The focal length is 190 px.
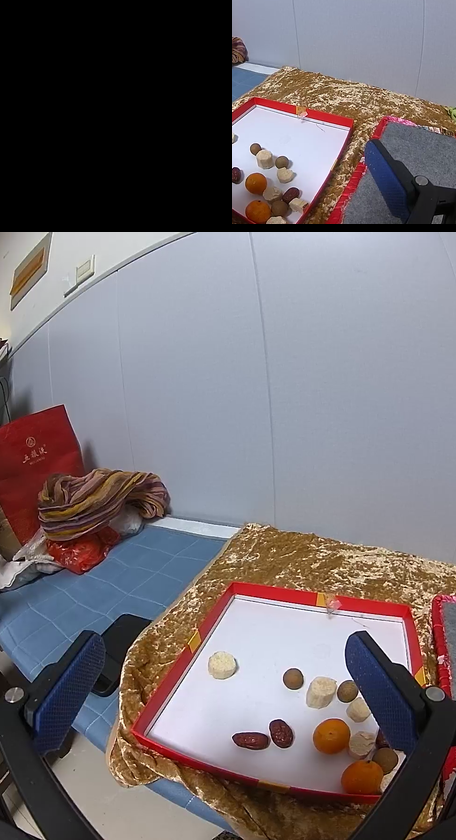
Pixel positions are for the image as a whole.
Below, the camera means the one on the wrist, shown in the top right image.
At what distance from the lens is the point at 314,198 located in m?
0.232

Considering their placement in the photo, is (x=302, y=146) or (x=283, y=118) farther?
(x=283, y=118)

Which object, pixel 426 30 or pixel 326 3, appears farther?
pixel 326 3

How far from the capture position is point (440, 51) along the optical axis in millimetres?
416

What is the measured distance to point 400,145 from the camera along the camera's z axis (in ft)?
1.140

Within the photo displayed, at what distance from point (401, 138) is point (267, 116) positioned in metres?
0.301

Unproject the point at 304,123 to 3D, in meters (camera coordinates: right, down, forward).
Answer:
(-0.085, 0.026, 0.405)

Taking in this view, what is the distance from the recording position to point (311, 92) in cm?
50.2

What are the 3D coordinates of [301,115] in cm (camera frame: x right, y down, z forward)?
(-9.1, 0.9, 40.0)

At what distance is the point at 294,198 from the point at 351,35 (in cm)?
42.3

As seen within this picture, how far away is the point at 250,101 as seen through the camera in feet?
1.395

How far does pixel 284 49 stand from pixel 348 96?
0.978ft

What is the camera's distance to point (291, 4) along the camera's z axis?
0.500 meters

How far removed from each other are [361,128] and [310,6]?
1.226 ft

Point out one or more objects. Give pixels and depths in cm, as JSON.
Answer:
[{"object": "red tray", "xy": [326, 121], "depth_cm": 40.2}]

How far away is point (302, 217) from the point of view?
0.208 metres

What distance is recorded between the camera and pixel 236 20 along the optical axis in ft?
2.029

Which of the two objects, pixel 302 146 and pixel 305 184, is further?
pixel 302 146
